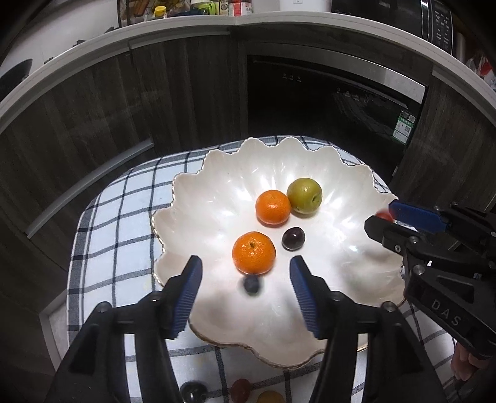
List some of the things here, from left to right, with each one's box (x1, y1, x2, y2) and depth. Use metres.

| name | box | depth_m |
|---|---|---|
| white scalloped bowl | [152, 137, 404, 368] | 0.245 |
| blueberry | [243, 275, 260, 294] | 0.176 |
| black microwave | [246, 43, 426, 184] | 0.367 |
| dark cherry | [282, 227, 305, 251] | 0.209 |
| green round fruit | [287, 178, 322, 214] | 0.227 |

